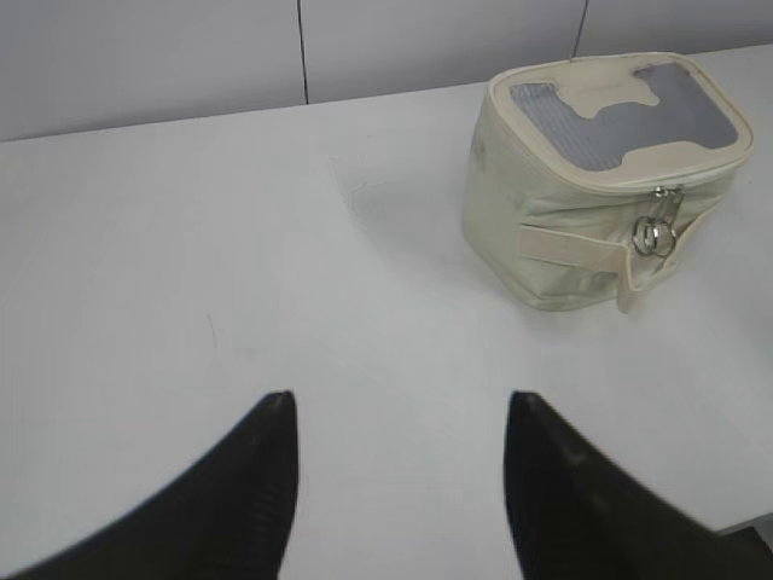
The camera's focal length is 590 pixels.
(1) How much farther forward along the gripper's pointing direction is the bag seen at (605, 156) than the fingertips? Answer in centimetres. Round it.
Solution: 31
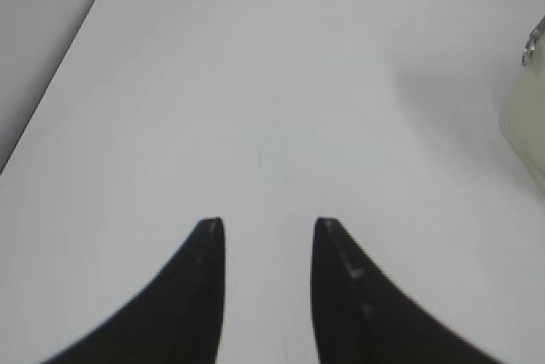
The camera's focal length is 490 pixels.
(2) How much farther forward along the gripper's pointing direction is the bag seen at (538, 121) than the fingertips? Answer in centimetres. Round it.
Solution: 28
